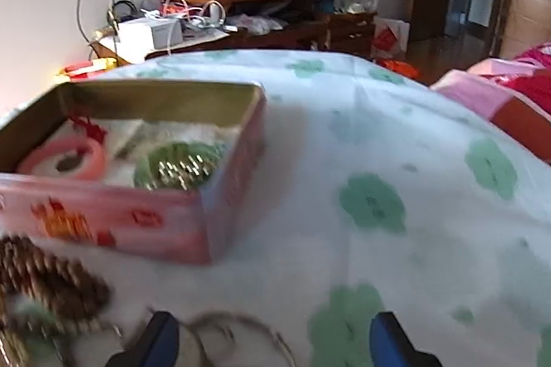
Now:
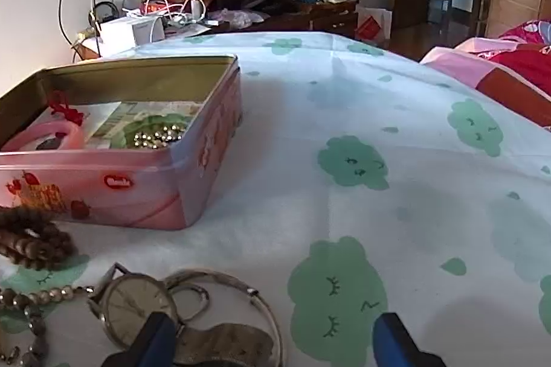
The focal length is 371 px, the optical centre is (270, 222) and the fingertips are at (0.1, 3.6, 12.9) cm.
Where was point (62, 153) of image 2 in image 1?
[89, 185]
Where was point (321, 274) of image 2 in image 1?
[340, 320]
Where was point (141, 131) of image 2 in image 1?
[166, 158]
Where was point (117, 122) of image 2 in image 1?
[140, 143]
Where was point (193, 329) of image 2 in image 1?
out of view
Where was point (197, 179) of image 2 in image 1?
[223, 219]
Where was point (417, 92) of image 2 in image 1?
[436, 127]
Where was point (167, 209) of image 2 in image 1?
[192, 246]
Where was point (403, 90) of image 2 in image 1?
[422, 125]
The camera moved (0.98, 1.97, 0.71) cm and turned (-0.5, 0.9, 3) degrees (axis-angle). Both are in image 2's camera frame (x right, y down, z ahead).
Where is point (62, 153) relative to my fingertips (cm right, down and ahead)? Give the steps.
In image 1: (89, 185)
Lens distortion: too large to triangulate
Depth by eye ~ 16.0 cm
Right of the camera ~ -10.2 cm
Down from the camera ~ -3.4 cm
From the fingertips = (right, down, depth) - fingertips = (-10.2, -3.4, 16.0) - (0.1, 3.6, 12.9) = (-10.3, -7.0, 3.1) cm
If I closed now, would that point be between the fingertips? no
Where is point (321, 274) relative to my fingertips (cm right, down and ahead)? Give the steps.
In image 1: (340, 320)
Lens distortion: small
With the camera's turn undone = (340, 320) rotated by (0.5, -0.9, -3) degrees = (339, 313)
Parallax in y = 313 - 274 = 39 px
Pixels from centre = 313 - 222 = 91 px
Depth = (focal length * move down - pixels from centre * move ahead) / parallax = (371 * 1.97 - 91 * 0.71) / 39 = (730.87 - 64.61) / 39 = 666.26 / 39 = 17.1 cm
Right of the camera = (x - centre x) * depth / focal length = (321 - 270) * 17.1 / 371 = 2.4 cm
Down from the camera = (y - centre y) * depth / focal length = (274 - 222) * 17.1 / 371 = 2.4 cm
From the fingertips = (right, down, depth) - fingertips = (2.4, 2.4, 17.1) - (0.1, 3.6, 12.9) = (2.3, -1.2, 4.2) cm
If I closed now, would that point be between the fingertips? no
